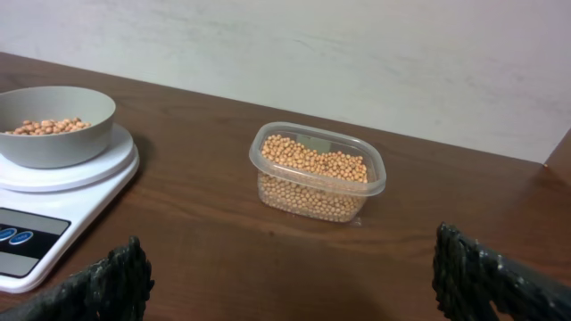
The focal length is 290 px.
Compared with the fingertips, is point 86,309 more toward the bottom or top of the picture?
Bottom.
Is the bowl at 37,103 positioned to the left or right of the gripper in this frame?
Left.
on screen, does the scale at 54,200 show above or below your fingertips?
Above.
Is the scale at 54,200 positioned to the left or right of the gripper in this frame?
Left.
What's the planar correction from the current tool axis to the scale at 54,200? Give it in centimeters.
22.3 cm left / 8.1 cm down.
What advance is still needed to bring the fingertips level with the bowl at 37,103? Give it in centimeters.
Roughly 25.5 cm.
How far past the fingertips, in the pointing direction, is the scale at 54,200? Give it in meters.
Roughly 0.164 m.
